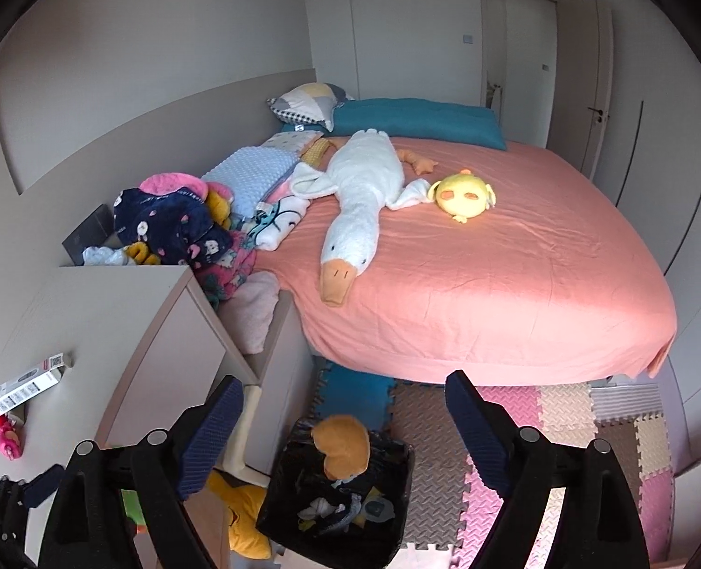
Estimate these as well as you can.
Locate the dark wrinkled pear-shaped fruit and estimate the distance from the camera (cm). This image doesn't seem to have a dark wrinkled pear-shaped fruit in it.
The spot at pixel (336, 408) or the white goose plush: which one is nearer the camera? The white goose plush
So how far away from us is the yellow plush at (465, 197) in this picture (cm)? About 83.7 cm
Locate the pink bed and estimate the distance from the camera (cm). (507, 286), 67.5 cm
